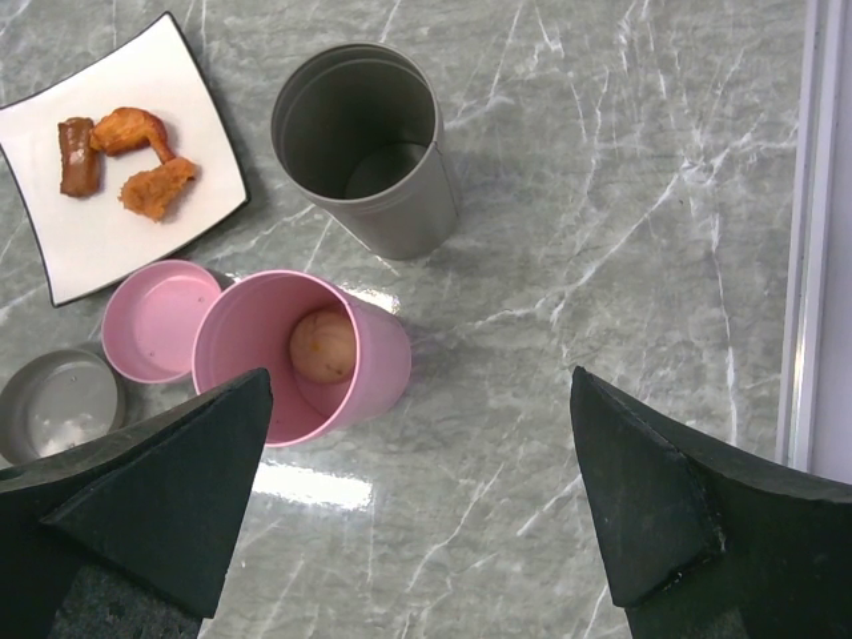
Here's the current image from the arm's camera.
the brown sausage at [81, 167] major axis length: 2.9 in
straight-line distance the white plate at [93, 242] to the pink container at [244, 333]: 9.7 in
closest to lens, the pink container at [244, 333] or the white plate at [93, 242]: the pink container
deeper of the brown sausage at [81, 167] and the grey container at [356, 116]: the brown sausage
